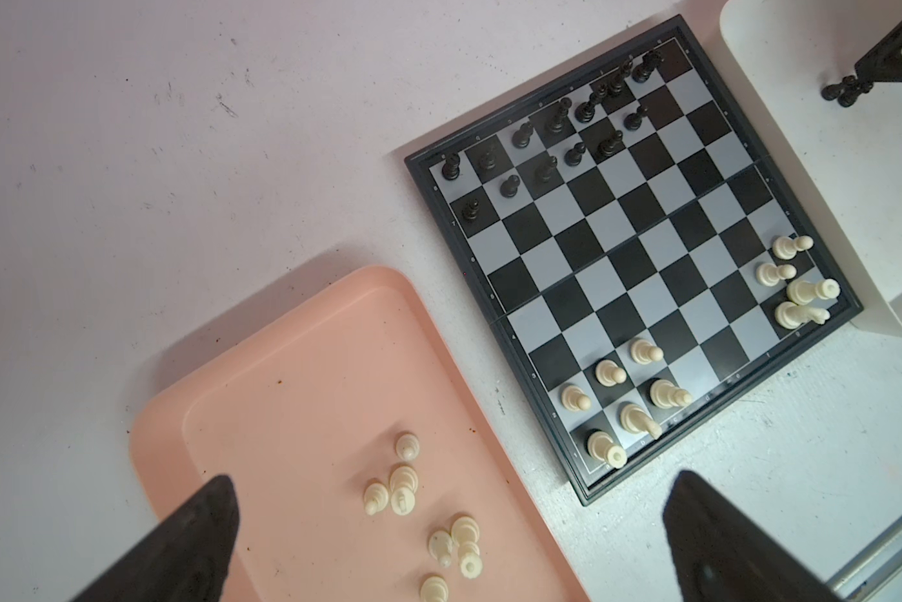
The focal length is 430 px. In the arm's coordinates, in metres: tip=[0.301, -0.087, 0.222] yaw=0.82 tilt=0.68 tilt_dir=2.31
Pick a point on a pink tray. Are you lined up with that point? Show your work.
Pink tray: at (292, 415)
Where the gripper would land if it went straight down: (424, 407)
Offset right in the picture ≈ -0.090 m
Offset up in the picture ≈ -0.003 m
Picture right, in the arm's axes = (cos(yaw), sin(yaw)) = (cos(0.82), sin(0.82)) = (0.682, 0.731)
Picture up, in the arm's axes = (-sin(yaw), cos(yaw)) = (-0.731, 0.682)
Move = offset right × picture right + offset up × picture up = -0.090 × (0.682, 0.731) + (-0.003) × (-0.731, 0.682) = (-0.059, -0.068) m
New position = tip + move = (0.301, -0.087) + (-0.059, -0.068) = (0.242, -0.155) m
Length of the move = √((-0.059)² + (-0.068)²) = 0.090 m
Lined up (within 0.02 m)? 0.090 ≥ 0.02, so no
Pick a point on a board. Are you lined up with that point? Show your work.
Board: at (623, 248)
Where the gripper would land if it went straight down: (424, 407)
Offset right in the picture ≈ 0.141 m
Offset up in the picture ≈ 0.101 m
Picture right, in the arm's axes = (cos(yaw), sin(yaw)) = (cos(0.82), sin(0.82)) = (0.682, 0.731)
Picture up, in the arm's axes = (-sin(yaw), cos(yaw)) = (-0.731, 0.682)
Move = offset right × picture right + offset up × picture up = 0.141 × (0.682, 0.731) + 0.101 × (-0.731, 0.682) = (0.022, 0.172) m
New position = tip + move = (0.301, -0.087) + (0.022, 0.172) = (0.323, 0.085) m
Length of the move = √(0.022² + 0.172²) = 0.173 m
Lined up (within 0.02 m)? 0.173 ≥ 0.02, so no
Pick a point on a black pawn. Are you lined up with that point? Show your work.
Black pawn: at (649, 64)
Where the gripper would land if it went straight down: (424, 407)
Offset right in the picture ≈ 0.171 m
Offset up in the picture ≈ 0.235 m
Picture right, in the arm's axes = (cos(yaw), sin(yaw)) = (cos(0.82), sin(0.82)) = (0.682, 0.731)
Picture up, in the arm's axes = (-sin(yaw), cos(yaw)) = (-0.731, 0.682)
Move = offset right × picture right + offset up × picture up = 0.171 × (0.682, 0.731) + 0.235 × (-0.731, 0.682) = (-0.055, 0.285) m
New position = tip + move = (0.301, -0.087) + (-0.055, 0.285) = (0.246, 0.198) m
Length of the move = √((-0.055)² + 0.285²) = 0.290 m
Lined up (within 0.02 m)? 0.290 ≥ 0.02, so no
